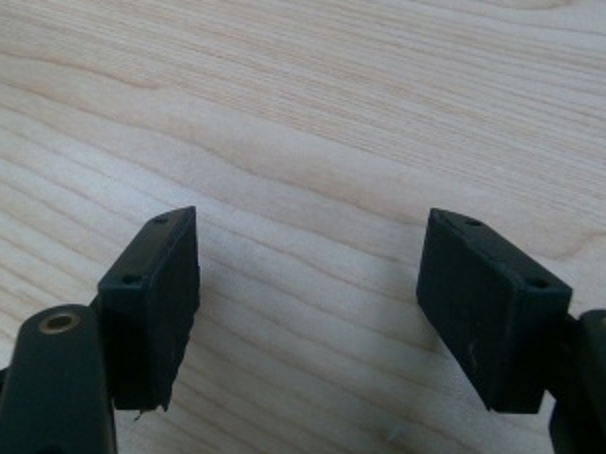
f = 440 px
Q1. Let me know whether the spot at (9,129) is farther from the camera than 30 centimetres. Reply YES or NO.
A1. NO.

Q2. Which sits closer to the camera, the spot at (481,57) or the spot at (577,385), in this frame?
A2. That's the spot at (577,385).

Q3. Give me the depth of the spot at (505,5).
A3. Maybe 16.4 centimetres.

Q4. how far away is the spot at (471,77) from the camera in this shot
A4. Around 14.7 centimetres.

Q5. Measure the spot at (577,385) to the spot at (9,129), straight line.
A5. Straight line: 15.4 centimetres.

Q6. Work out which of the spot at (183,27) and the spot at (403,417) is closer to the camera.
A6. The spot at (403,417), it seems.

